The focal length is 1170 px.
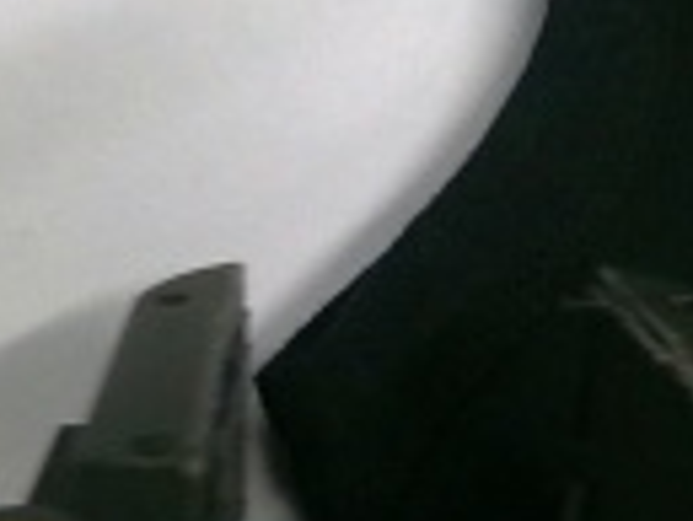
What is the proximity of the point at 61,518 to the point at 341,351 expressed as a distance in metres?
0.034

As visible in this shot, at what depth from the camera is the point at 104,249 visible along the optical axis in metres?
0.120

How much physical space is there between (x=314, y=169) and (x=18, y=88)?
0.033 metres

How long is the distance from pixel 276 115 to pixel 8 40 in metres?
0.031

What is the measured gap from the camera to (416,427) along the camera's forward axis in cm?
9.8

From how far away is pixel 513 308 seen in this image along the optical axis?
10.3 cm

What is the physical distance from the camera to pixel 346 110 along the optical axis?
0.439ft

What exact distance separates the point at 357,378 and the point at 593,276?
0.026m

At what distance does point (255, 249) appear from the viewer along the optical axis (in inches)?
4.87

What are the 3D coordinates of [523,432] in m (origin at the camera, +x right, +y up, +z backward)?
(0.015, -0.015, -0.100)

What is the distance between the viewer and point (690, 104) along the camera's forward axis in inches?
5.46

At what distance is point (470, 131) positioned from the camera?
0.446 feet

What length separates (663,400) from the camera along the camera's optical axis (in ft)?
0.271

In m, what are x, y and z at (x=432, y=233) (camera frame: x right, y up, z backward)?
(0.008, 0.002, -0.104)

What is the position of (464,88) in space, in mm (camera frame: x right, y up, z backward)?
(14, 20, -139)

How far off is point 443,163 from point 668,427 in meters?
0.058

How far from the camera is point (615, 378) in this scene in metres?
0.091

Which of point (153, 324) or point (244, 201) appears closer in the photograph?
point (153, 324)

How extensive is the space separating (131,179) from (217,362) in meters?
0.046
